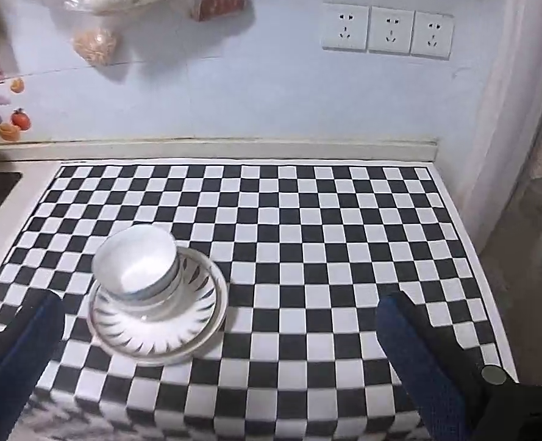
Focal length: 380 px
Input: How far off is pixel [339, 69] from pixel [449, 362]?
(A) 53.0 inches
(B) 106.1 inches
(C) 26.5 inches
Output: (C) 26.5 inches
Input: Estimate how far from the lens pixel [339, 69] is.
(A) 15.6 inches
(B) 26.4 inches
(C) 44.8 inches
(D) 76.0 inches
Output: (B) 26.4 inches
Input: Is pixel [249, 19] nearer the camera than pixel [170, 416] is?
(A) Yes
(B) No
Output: (B) No
